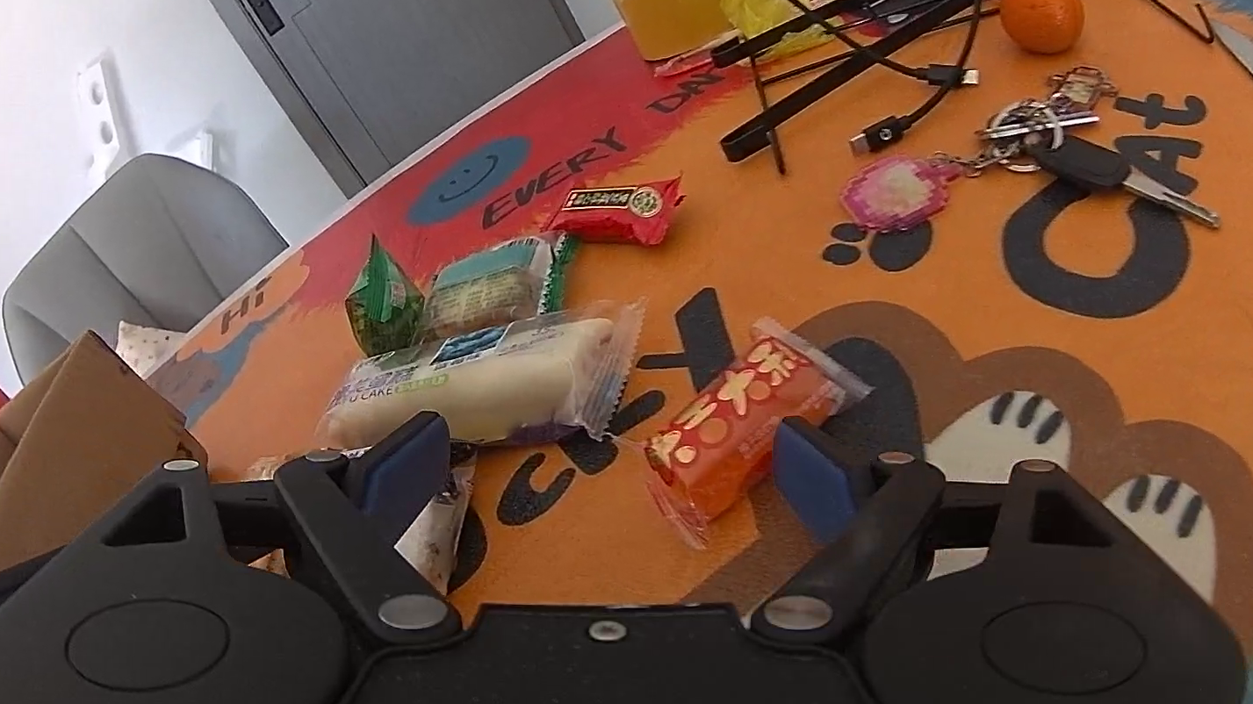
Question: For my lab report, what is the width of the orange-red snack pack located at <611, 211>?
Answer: about 23 millimeters

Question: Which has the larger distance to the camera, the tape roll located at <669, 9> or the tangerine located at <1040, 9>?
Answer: the tape roll

